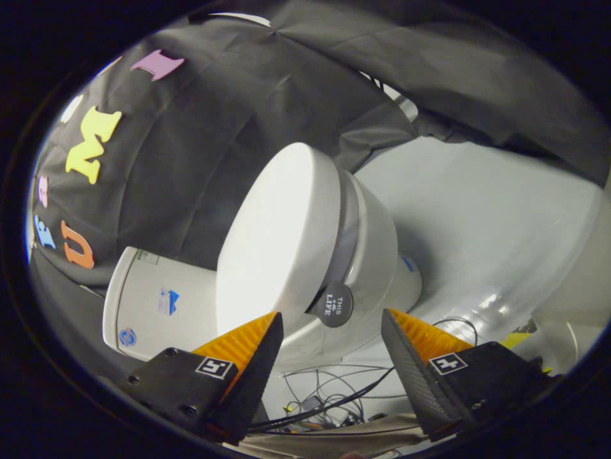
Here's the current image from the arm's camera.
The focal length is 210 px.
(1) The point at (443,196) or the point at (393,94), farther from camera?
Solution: point at (393,94)
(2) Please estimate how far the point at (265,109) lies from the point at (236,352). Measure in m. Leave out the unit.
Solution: 0.969
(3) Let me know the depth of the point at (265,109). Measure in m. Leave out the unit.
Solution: 0.754
